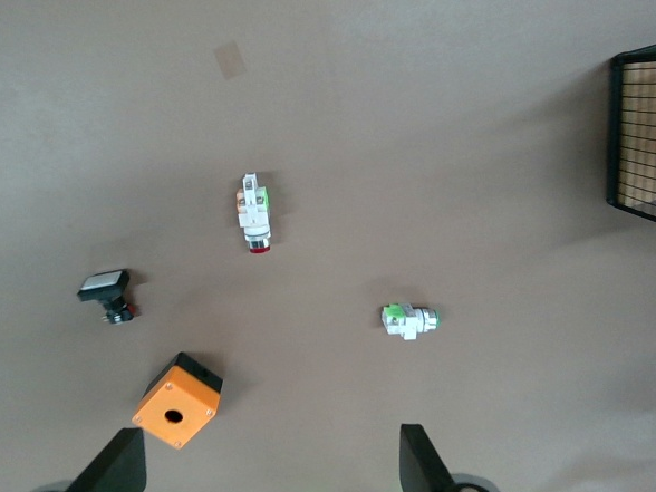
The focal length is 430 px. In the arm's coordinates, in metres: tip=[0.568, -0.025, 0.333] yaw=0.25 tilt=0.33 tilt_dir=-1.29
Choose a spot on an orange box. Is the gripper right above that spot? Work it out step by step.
Orange box: pixel (181, 401)
Going straight down, the gripper lands at: (287, 202)
Error right in the picture: about -0.132 m
Error up in the picture: about -0.216 m
Picture right, in the arm's axes = (cos(yaw), sin(yaw)) = (cos(0.25), sin(0.25)) = (0.969, 0.247)
Picture up, in the arm's axes = (-sin(yaw), cos(yaw)) = (-0.247, 0.969)
Move = error right * picture right + error up * picture up = -0.132 * (0.969, 0.247) + (-0.216) * (-0.247, 0.969) = (-0.075, -0.242) m
Goal = tip + move = (0.568, -0.025) + (-0.075, -0.242) = (0.493, -0.267) m
Length of the move = sqrt((-0.075)^2 + (-0.242)^2) = 0.253 m
Lined up (within 0.02 m)? 0.253 >= 0.02, so no
